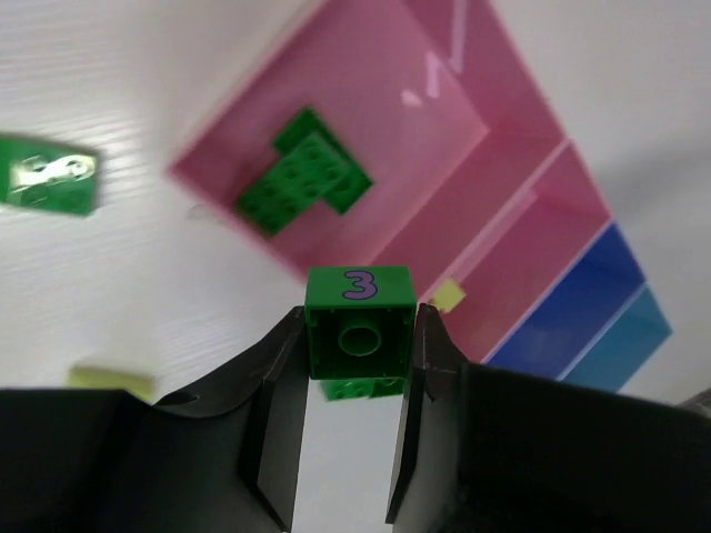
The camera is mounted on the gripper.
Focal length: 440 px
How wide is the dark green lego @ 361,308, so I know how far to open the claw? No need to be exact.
I'd put it at 3 centimeters.
